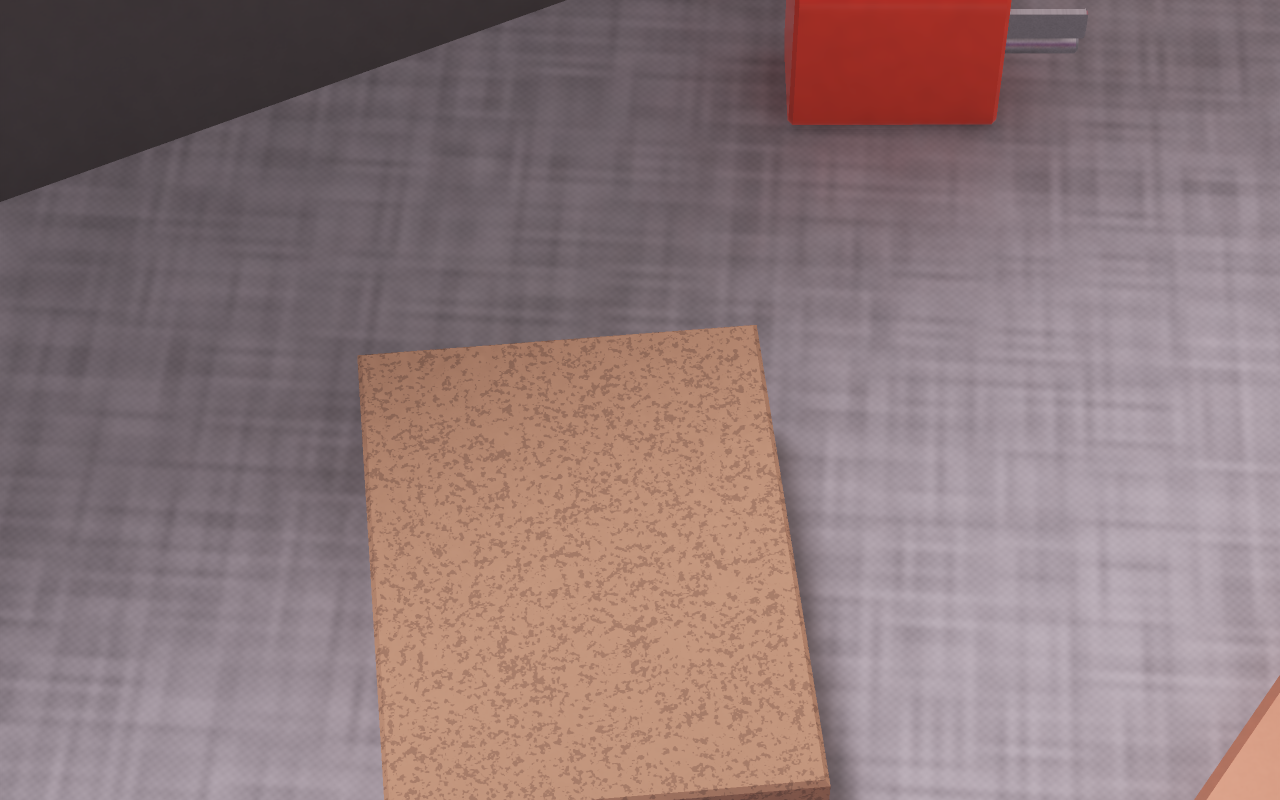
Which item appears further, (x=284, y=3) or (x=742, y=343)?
(x=284, y=3)

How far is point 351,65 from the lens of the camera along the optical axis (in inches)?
24.66

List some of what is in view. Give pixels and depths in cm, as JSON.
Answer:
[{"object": "plug", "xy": [911, 58], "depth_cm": 60.3}]

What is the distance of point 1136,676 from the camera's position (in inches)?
21.38

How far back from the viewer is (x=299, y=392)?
22.85 inches

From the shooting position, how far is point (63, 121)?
60.1 centimetres

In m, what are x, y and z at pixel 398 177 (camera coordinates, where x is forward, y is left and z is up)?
(0.613, 0.046, 0.042)

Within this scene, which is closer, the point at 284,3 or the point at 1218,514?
the point at 1218,514

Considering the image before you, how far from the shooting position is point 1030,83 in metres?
0.628

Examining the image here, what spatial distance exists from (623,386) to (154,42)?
0.387ft

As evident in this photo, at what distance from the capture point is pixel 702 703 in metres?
0.510

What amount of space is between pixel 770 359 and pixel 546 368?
0.052m

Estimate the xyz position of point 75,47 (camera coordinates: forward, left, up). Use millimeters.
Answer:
(589, 103, 64)

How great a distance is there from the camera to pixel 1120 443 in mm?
574

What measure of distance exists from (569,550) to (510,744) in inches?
1.51

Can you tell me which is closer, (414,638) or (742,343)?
(414,638)

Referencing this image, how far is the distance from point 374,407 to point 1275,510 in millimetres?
158

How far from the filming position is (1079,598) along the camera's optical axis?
1.814ft
